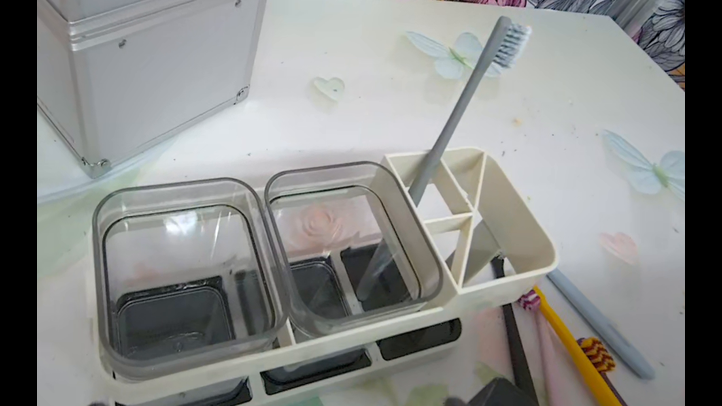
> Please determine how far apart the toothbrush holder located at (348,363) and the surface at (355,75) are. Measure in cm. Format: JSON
{"estimate_cm": 29.6}
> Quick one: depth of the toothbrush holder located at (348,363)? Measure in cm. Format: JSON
{"estimate_cm": 28.8}
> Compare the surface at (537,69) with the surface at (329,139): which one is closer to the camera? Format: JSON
{"estimate": "surface at (329,139)"}
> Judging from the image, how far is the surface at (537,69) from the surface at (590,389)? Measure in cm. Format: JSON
{"estimate_cm": 37.8}
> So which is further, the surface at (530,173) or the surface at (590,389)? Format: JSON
{"estimate": "surface at (530,173)"}
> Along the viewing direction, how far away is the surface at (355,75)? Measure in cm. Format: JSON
{"estimate_cm": 48.8}
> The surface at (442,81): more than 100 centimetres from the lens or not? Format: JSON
{"estimate": false}
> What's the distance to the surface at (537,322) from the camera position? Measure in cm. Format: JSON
{"estimate_cm": 38.0}
